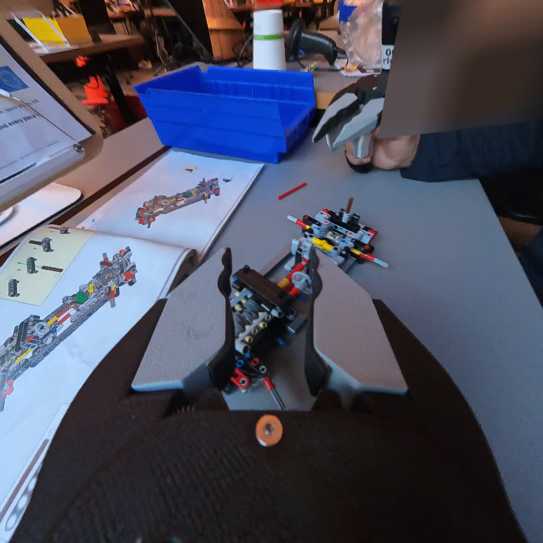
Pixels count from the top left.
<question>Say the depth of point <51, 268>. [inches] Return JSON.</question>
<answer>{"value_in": 9.3}</answer>
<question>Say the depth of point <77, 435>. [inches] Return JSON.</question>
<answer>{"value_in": 2.1}</answer>
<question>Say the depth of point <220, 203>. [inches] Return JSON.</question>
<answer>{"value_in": 13.4}</answer>
